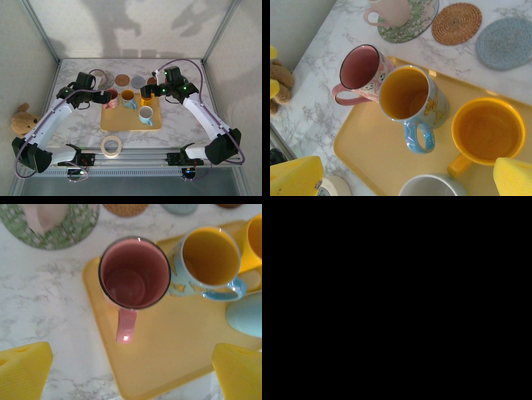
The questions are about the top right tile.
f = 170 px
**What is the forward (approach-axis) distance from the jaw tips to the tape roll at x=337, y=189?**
6.6 in

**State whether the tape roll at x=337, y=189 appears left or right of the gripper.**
Left

